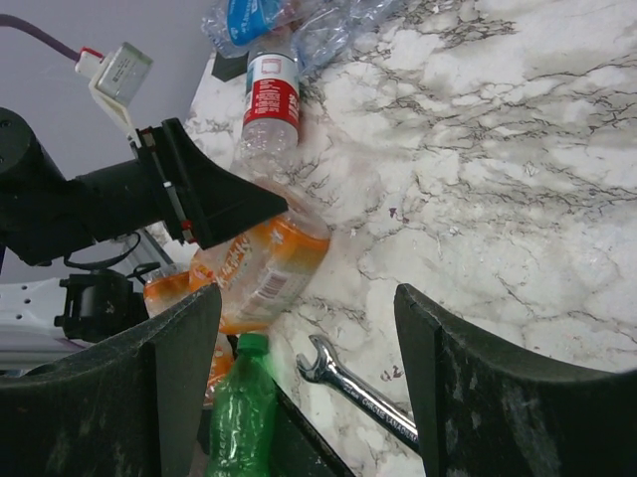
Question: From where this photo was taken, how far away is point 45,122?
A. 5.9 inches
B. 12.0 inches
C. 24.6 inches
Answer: C. 24.6 inches

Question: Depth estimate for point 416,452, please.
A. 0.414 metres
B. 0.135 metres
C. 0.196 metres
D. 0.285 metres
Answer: D. 0.285 metres

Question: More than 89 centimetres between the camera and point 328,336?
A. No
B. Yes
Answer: A. No

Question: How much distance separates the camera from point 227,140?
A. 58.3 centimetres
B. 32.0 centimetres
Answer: A. 58.3 centimetres

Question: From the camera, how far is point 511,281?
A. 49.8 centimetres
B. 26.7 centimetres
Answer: B. 26.7 centimetres

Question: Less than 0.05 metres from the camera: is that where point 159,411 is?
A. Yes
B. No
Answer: B. No

